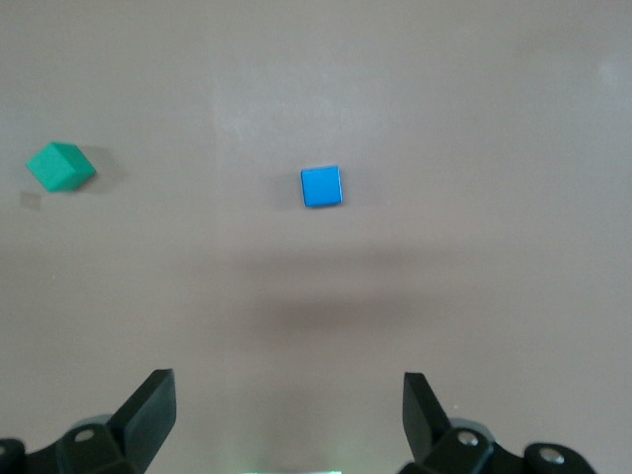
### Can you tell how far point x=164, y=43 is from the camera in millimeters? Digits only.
532

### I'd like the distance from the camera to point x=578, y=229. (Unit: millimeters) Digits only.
575

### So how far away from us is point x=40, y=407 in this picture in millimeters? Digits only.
627

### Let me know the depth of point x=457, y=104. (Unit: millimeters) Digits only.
544

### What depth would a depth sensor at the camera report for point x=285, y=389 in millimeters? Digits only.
620

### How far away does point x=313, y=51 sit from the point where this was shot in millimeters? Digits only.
533

